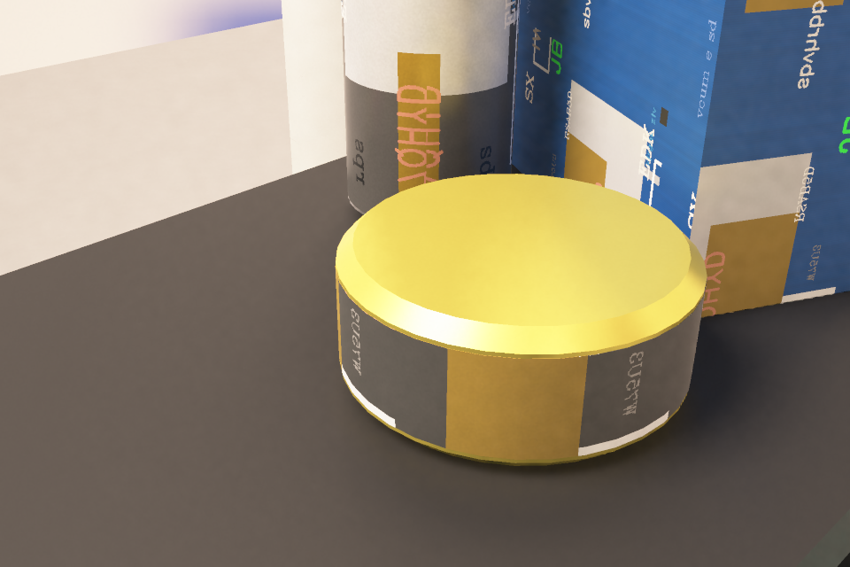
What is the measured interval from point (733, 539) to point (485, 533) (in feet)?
0.158

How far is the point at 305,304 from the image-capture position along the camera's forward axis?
10.79 inches

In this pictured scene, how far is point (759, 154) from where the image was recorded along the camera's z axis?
248 mm

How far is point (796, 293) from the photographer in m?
0.275

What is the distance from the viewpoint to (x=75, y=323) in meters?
0.265

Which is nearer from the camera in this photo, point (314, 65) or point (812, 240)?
point (812, 240)

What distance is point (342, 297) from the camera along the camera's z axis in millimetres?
223

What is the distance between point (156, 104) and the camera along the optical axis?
13.832ft

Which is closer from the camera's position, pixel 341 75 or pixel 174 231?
pixel 174 231

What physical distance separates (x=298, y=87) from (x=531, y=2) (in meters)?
0.204

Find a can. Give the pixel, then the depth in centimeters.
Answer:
(518, 317), 20.1 centimeters

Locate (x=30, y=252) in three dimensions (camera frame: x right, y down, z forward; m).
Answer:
(-1.191, -0.095, 3.033)

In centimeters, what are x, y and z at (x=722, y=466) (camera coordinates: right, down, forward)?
(6.4, 3.9, 21.5)

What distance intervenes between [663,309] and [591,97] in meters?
0.106

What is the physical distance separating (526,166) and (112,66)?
4671mm

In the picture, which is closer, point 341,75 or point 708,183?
point 708,183

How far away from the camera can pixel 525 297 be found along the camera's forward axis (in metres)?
0.208

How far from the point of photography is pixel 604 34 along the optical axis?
0.922ft
